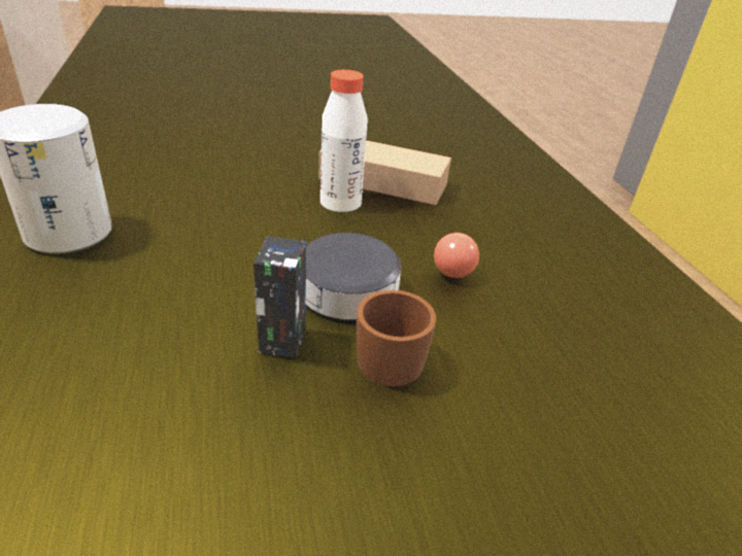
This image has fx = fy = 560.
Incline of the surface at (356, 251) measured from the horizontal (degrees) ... 0
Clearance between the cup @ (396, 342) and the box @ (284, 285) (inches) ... 1.6
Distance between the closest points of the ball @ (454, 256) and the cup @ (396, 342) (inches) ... 3.4
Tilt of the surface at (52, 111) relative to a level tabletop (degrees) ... 0
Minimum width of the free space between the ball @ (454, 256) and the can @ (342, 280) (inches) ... 1.5
